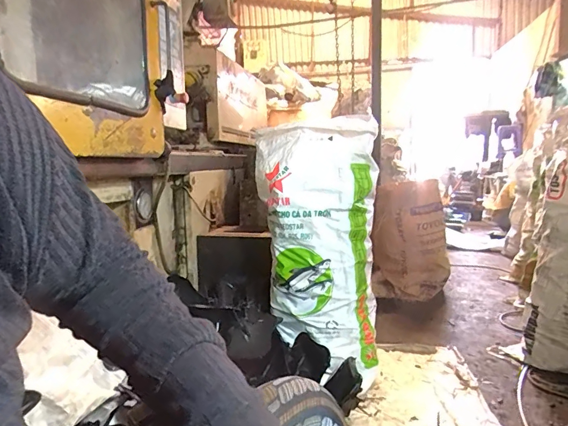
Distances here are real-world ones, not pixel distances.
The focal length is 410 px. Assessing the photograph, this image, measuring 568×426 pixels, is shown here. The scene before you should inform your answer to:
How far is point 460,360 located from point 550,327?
0.315 meters

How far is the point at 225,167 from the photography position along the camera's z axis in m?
2.186

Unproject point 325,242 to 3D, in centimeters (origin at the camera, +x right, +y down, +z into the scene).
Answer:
(12.9, 9.4, 129.0)

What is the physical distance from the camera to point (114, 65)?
124.0 cm

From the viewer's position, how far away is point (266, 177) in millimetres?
1343

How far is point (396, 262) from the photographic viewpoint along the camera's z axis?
232.2 centimetres

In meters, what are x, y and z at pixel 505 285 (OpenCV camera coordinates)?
(1.292, 0.420, 2.388)

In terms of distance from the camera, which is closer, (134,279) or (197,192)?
(134,279)

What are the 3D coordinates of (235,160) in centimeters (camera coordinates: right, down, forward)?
(-26.3, -28.6, 221.8)

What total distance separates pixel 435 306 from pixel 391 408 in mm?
995

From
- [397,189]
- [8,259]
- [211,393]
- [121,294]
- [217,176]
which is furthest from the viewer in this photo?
[397,189]

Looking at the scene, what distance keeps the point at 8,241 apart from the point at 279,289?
3.929 feet

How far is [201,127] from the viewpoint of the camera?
234.0 centimetres

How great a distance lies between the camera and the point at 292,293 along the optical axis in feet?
4.369

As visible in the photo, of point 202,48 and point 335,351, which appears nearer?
point 335,351

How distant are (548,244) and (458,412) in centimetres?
70.0

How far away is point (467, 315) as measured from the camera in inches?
80.18

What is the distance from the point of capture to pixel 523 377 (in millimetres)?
1365

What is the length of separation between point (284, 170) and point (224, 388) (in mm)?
1084

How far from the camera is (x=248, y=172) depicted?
2.181m

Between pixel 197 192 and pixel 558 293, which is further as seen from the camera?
pixel 197 192

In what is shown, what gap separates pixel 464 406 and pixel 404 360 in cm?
30.4

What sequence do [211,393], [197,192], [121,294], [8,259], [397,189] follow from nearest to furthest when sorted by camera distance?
[8,259] < [211,393] < [121,294] < [197,192] < [397,189]
